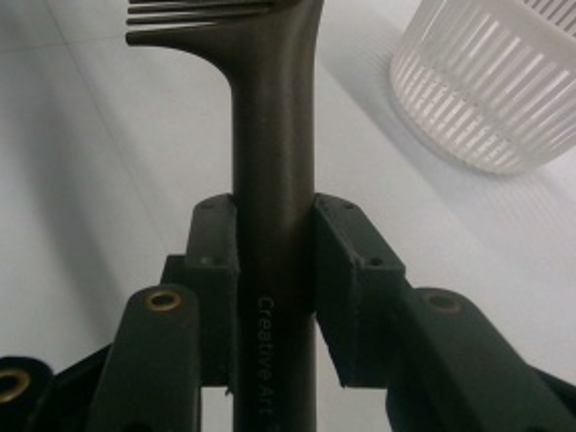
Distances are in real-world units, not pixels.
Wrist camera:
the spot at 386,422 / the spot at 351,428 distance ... 17 mm
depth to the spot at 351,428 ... 188 mm
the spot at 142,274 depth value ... 193 mm
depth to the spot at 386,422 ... 195 mm
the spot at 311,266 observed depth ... 89 mm
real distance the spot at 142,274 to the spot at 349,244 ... 139 mm
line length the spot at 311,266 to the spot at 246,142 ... 28 mm
